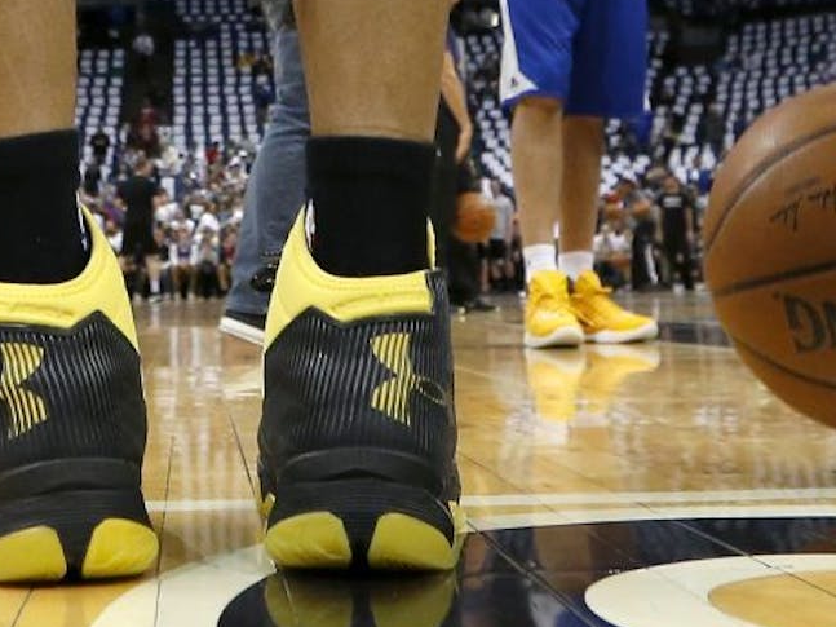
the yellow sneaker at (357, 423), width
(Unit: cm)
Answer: Somewhere near 10.3 cm.
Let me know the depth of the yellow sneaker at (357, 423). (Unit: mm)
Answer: About 1035 mm.
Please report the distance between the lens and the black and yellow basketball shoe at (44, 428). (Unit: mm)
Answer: Around 1035 mm.
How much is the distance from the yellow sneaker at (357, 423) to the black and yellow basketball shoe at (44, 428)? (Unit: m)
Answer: The distance is about 0.163 m.
